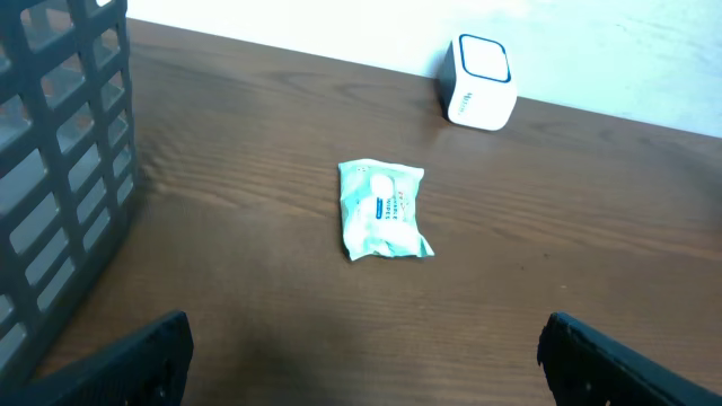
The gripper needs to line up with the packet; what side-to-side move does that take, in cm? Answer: right by 1.4 centimetres
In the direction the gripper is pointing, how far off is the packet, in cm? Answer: 22.2 centimetres
